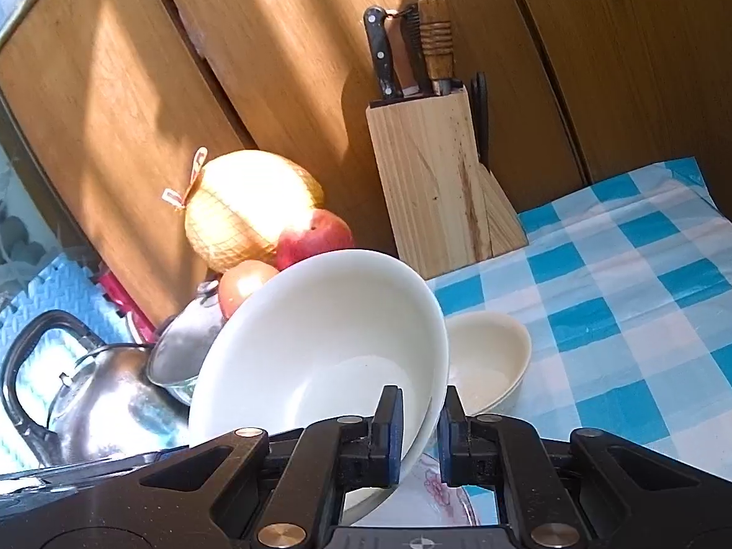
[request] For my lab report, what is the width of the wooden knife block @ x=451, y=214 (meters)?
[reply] Something like 0.11 meters.
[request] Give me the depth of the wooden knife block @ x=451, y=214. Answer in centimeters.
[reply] It's 52 centimeters away.
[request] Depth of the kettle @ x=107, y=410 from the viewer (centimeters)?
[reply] The camera is 45 centimeters from the kettle @ x=107, y=410.
